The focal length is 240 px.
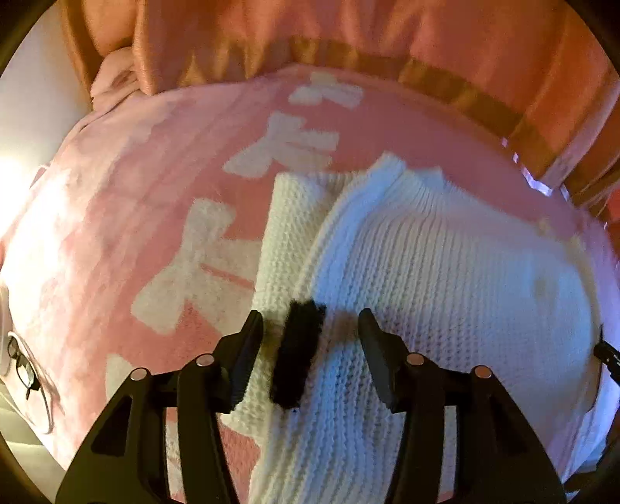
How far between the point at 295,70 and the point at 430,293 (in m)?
0.358

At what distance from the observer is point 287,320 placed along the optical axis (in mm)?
113

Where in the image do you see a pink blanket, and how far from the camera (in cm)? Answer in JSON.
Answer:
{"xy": [116, 233], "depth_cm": 16.7}

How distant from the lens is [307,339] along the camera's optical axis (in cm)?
10.9

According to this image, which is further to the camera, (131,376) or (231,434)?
(231,434)

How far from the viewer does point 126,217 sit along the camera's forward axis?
0.576 feet

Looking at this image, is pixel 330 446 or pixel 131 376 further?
pixel 330 446

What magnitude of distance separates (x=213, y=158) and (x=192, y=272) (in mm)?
120

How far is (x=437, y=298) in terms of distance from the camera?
13.0 cm

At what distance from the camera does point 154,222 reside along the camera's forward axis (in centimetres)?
17.6

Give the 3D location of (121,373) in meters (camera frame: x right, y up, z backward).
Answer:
(-0.141, -0.090, -0.121)

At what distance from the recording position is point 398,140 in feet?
0.816

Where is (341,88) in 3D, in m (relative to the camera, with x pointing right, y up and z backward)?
(0.050, 0.243, -0.288)

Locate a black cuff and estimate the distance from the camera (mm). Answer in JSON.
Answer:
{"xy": [297, 353], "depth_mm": 105}

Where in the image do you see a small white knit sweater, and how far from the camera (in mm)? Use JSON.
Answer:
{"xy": [426, 271], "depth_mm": 138}

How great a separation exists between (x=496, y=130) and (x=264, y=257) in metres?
0.456

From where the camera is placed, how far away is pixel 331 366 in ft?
0.348

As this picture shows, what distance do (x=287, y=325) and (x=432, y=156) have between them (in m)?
0.257

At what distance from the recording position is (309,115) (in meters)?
0.254

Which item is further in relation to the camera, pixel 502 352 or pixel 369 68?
pixel 369 68
